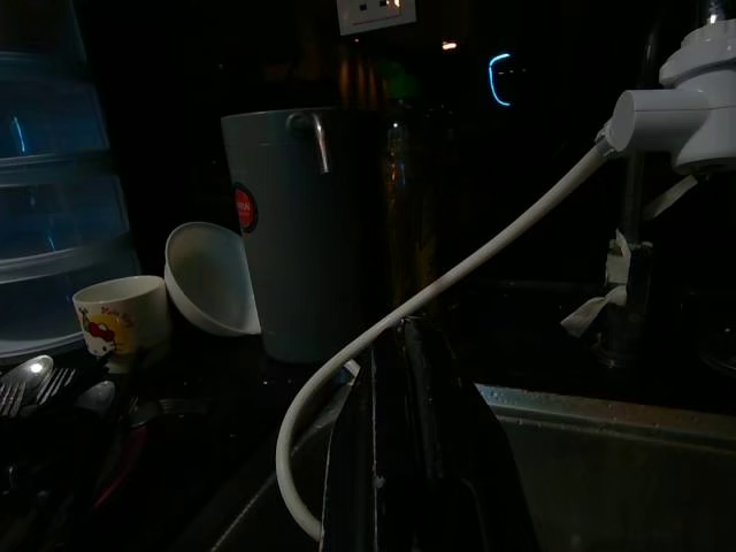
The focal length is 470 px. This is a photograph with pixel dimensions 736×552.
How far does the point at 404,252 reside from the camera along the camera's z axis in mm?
418

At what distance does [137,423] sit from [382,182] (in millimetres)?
275

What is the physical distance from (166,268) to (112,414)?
0.539ft

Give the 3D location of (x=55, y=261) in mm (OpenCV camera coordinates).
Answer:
(-333, -6, 488)

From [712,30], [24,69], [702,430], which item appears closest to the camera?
[712,30]

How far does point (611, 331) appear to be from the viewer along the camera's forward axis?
39.0 cm

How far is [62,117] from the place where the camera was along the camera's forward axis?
1.733ft

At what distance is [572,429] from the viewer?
373 mm

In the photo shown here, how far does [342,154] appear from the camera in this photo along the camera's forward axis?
401mm

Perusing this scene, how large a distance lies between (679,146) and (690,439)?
0.858 ft

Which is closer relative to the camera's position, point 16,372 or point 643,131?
point 643,131

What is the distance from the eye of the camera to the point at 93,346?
0.442m

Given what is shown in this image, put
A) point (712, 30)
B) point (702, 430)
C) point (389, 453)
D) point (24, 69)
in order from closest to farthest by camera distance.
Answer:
point (389, 453) → point (712, 30) → point (702, 430) → point (24, 69)

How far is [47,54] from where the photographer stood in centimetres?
49.9

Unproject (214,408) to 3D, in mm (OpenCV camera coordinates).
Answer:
(-131, 120, 391)

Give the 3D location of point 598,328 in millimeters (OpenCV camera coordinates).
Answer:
(204, 54, 405)

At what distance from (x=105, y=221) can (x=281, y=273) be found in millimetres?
286

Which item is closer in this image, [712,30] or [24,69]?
[712,30]

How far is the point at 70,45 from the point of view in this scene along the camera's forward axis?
20.51 inches

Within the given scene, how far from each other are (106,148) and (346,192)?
339mm

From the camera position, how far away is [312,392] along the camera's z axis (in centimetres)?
35.7

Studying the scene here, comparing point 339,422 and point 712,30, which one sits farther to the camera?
point 712,30

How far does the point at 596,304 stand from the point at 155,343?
16.28 inches
